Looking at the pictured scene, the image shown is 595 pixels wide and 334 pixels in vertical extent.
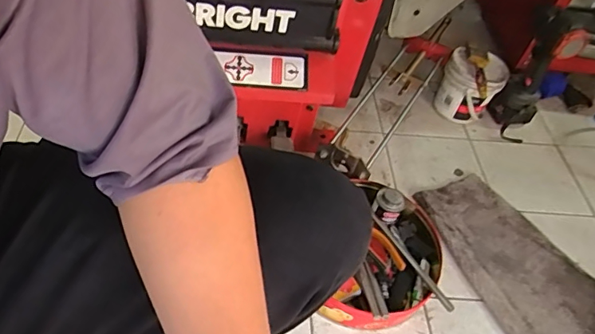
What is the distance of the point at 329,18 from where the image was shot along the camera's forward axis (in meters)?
0.773

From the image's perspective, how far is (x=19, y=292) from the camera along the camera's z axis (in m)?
0.319

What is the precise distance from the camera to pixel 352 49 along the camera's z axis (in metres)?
1.302

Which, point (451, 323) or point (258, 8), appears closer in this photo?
point (258, 8)

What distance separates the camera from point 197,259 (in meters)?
0.267

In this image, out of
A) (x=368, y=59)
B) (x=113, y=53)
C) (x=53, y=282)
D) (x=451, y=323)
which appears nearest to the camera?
(x=113, y=53)

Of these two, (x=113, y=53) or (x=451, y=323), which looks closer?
(x=113, y=53)

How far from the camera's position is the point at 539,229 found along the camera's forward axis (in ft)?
3.264

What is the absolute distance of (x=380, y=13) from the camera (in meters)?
0.945

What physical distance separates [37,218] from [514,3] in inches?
51.49

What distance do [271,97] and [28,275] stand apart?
539 millimetres

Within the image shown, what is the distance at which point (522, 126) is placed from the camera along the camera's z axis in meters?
1.204

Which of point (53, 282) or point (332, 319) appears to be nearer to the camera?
point (53, 282)

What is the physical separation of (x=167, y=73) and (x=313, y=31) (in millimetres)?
566

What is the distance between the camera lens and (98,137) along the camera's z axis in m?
0.248

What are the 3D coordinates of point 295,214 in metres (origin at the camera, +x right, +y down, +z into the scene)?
(-0.003, 0.033, 0.339)

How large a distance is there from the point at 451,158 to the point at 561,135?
11.68 inches

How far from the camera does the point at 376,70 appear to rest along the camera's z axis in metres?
1.245

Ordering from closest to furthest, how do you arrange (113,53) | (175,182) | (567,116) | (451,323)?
(113,53) → (175,182) → (451,323) → (567,116)

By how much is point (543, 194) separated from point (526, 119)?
7.93 inches

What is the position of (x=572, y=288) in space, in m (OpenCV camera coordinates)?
(0.476, 0.216, 0.925)

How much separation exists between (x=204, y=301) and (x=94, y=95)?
12.6cm

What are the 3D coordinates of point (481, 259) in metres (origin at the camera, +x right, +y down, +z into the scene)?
(0.327, 0.169, 0.929)
